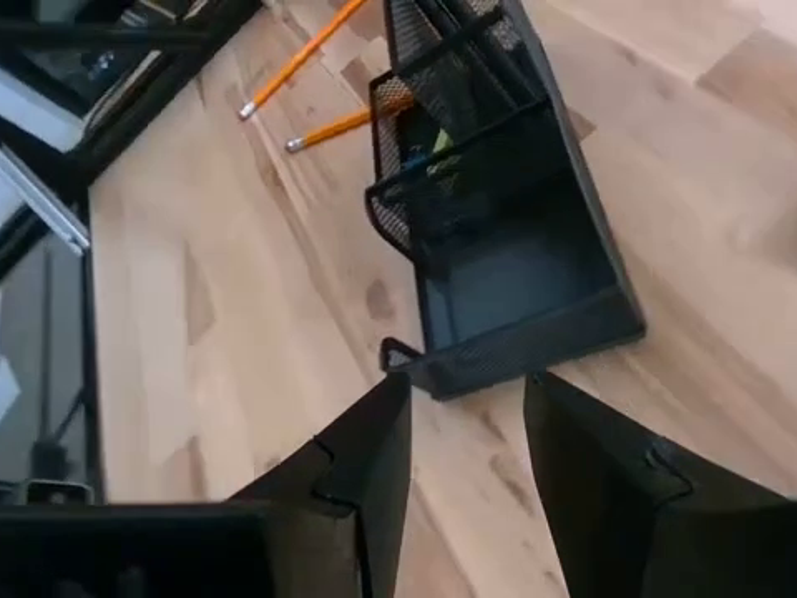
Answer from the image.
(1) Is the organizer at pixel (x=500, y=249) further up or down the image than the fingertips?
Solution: The organizer at pixel (x=500, y=249) is further up in the image.
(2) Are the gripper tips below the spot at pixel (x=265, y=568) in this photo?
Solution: No.
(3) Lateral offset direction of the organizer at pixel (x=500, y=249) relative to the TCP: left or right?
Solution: Right, no doubt.
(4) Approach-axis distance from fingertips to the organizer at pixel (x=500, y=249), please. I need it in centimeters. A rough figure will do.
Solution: Around 18 cm forward.
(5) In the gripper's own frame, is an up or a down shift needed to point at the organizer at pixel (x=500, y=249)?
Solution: You'd move down.
